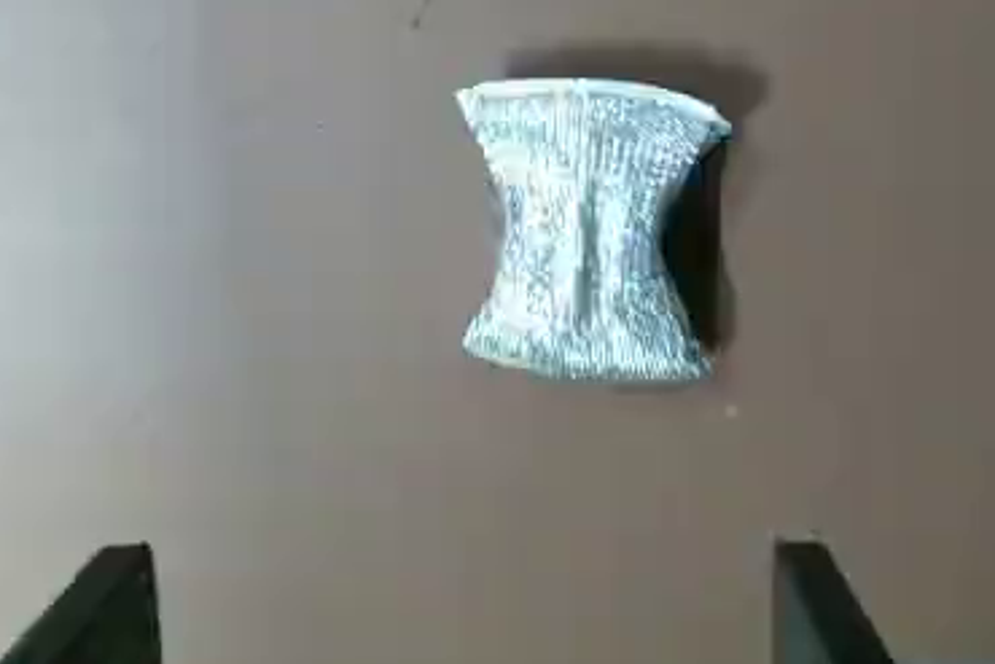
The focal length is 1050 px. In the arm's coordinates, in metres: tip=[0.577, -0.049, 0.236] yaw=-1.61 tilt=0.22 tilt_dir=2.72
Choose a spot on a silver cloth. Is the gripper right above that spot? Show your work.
Silver cloth: pixel (590, 159)
Spot straight below the gripper: (559, 153)
Error right in the image ≈ 0.011 m
Error up in the image ≈ -0.002 m
Image right, in the arm's axes = (cos(yaw), sin(yaw)) = (cos(-1.61), sin(-1.61)) = (-0.039, -0.999)
Image up, in the arm's axes = (-sin(yaw), cos(yaw)) = (0.999, -0.039)
Move = error right × image right + error up × image up = 0.011 × (-0.039, -0.999) + (-0.002) × (0.999, -0.039) = (-0.002, -0.011) m
Goal = tip + move = (0.577, -0.049) + (-0.002, -0.011) = (0.575, -0.060) m
Distance to move = √((-0.002)² + (-0.011)²) = 0.011 m
Lined up (within 0.02 m)? 0.011 < 0.02, so yes
